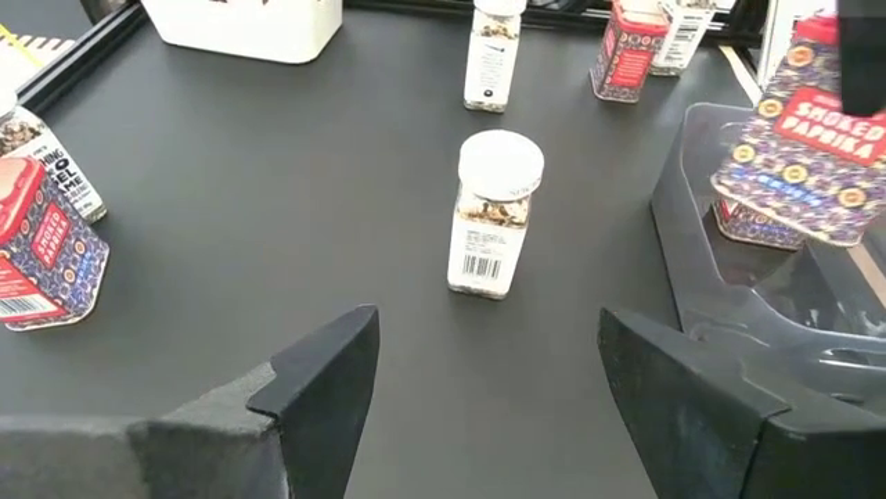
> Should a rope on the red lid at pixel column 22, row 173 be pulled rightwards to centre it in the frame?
yes
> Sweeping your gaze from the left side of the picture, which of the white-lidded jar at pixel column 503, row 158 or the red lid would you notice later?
the white-lidded jar
